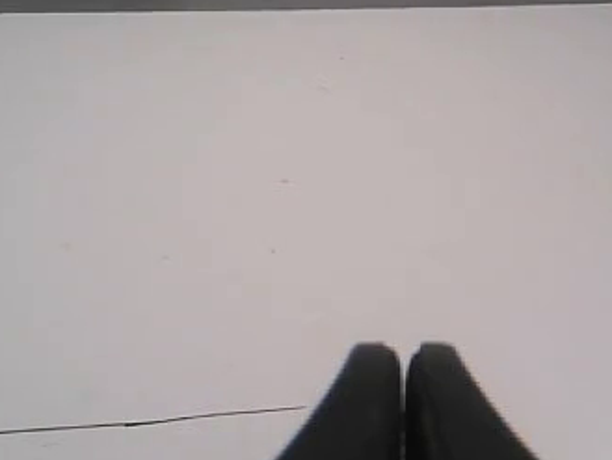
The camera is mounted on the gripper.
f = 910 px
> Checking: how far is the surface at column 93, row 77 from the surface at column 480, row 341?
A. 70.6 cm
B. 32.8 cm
B
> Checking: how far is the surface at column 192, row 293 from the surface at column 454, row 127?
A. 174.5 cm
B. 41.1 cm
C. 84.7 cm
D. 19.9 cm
D
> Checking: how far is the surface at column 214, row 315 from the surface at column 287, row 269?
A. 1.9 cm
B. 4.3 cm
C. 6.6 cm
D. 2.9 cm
B
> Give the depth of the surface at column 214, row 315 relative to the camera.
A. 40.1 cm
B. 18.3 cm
A
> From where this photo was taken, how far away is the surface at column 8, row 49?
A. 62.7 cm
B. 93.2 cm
A
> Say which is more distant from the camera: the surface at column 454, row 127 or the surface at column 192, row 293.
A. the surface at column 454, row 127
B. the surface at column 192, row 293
A
